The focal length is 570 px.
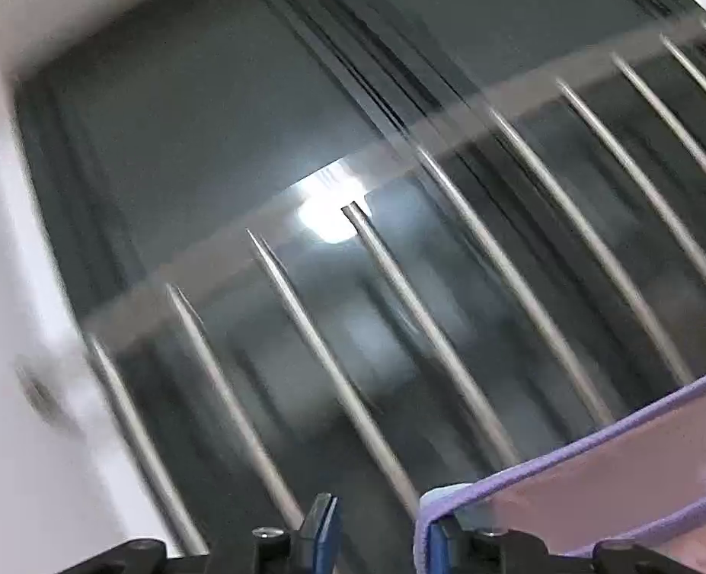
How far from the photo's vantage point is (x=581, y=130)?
34.82 inches

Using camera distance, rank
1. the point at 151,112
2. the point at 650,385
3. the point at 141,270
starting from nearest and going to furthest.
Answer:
the point at 650,385 < the point at 141,270 < the point at 151,112

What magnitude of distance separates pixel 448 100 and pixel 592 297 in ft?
1.425

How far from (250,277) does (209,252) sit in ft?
0.320

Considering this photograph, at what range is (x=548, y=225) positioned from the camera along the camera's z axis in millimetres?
834

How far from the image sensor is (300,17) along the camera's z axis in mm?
1098

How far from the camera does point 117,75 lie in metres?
1.117

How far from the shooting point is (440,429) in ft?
2.527

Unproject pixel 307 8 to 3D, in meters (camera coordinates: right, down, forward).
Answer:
(-0.100, -0.592, 1.104)

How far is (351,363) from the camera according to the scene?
2.655 feet

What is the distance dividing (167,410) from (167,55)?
76.0cm

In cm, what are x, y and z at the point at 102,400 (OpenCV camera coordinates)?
(-39.8, 16.8, 82.7)

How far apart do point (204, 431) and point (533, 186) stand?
24.62 inches

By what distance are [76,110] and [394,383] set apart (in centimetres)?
89.5

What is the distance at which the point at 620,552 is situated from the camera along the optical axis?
0.083 meters

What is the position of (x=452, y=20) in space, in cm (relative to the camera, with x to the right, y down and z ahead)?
(19.1, -54.3, 105.3)

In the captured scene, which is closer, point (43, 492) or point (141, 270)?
point (43, 492)

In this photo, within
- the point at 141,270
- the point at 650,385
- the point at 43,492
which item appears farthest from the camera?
the point at 141,270

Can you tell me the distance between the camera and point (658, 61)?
34.36 inches

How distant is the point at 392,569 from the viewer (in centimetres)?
70.8

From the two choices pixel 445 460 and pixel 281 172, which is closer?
pixel 445 460

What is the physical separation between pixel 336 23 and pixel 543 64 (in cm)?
41.5

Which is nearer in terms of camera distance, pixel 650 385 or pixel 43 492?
pixel 43 492
